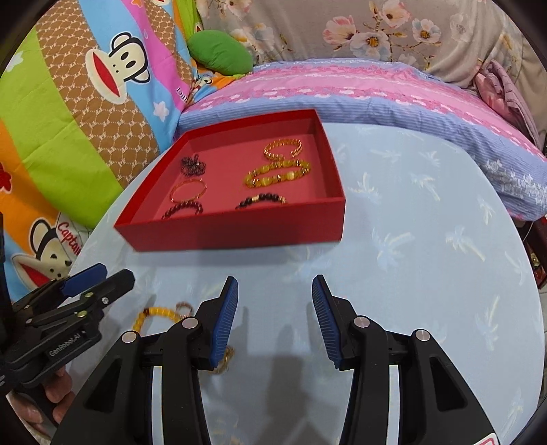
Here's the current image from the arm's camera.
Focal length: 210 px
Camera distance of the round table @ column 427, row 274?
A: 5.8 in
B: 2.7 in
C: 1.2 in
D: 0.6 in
A
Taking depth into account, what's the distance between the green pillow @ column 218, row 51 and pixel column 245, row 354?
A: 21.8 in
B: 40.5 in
B
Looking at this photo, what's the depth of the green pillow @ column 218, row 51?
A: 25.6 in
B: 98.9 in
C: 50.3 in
A
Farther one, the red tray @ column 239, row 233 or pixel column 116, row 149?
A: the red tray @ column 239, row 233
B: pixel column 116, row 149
B
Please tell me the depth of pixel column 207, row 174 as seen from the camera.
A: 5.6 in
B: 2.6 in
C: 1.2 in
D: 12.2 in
D
